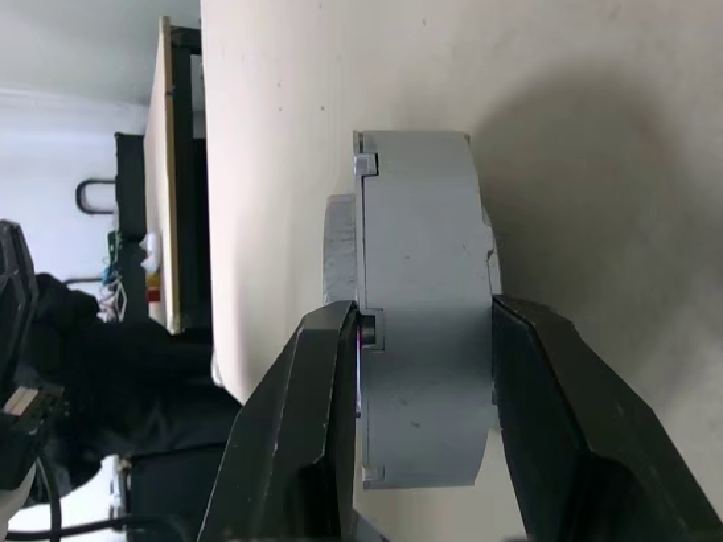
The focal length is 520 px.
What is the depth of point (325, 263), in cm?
10.9
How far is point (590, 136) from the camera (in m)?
0.12
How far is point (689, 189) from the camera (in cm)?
9.7
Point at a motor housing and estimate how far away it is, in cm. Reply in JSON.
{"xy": [427, 377], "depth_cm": 9.5}
